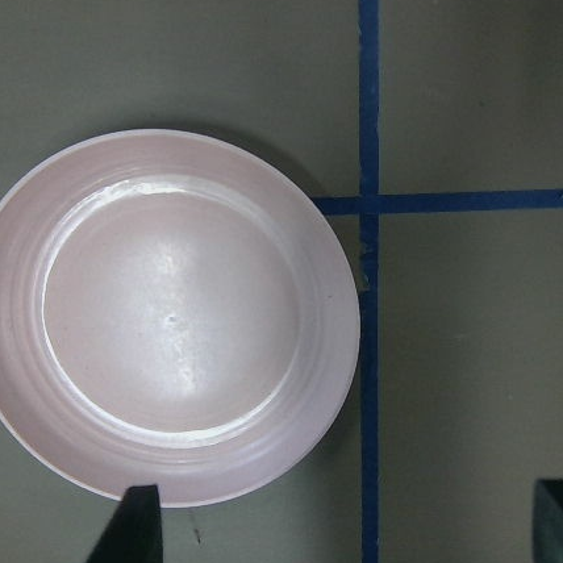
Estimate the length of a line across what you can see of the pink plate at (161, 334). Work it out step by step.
Physical size ≈ 20.4 cm
Opposite edges: (162, 130), (162, 504)
Size in the image = 504 − 130 = 374 px
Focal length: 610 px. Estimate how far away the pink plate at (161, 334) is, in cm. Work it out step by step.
Distance = focal length × physical size / size in the image = 610 × 20.4 / 374 = 33.3 cm
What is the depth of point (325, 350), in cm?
33.7
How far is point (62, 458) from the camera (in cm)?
33.9
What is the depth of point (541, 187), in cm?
31.9
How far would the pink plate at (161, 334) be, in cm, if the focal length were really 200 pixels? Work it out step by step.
Distance = focal length × physical size / size in the image = 200 × 20.4 / 374 = 10.9 cm
